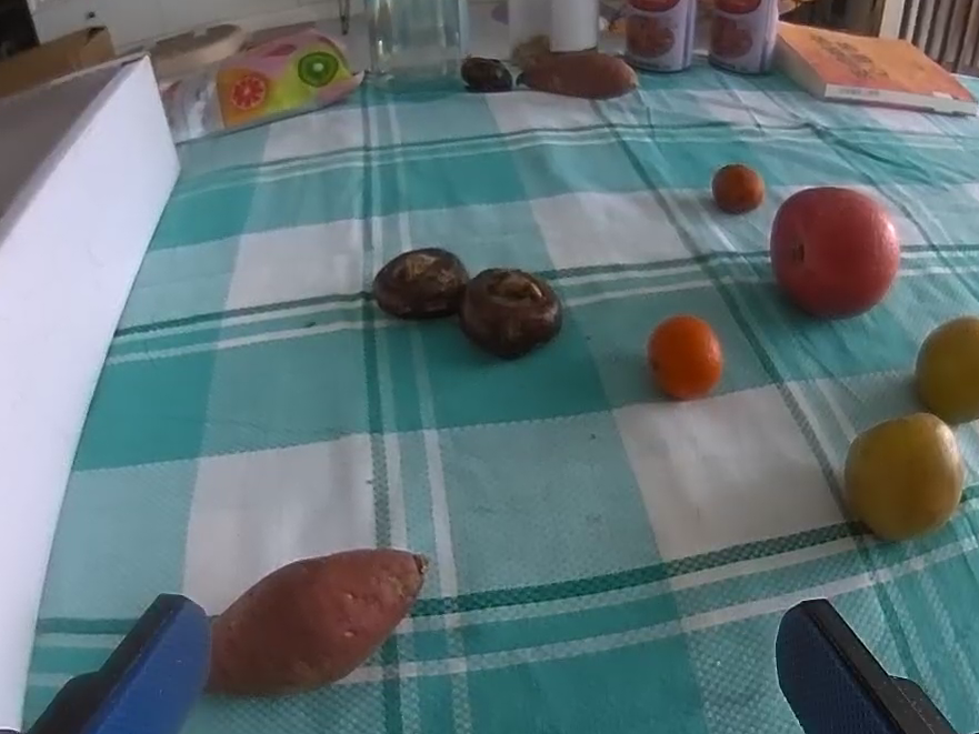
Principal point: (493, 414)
In centimetres, what is the displacement from the camera's optical center to the book? Use the axes x forward, y right, z up.
(54.0, 38.4, 33.4)

Report x, y, z in centimetres for the red apple, relative to the camera, with axes x forward, y right, z up.
(28.8, 16.3, 7.4)

With the camera at the origin and axes x forward, y right, z up, what are the coordinates of the small mandarin in centimetres?
(27.5, 8.1, 2.0)

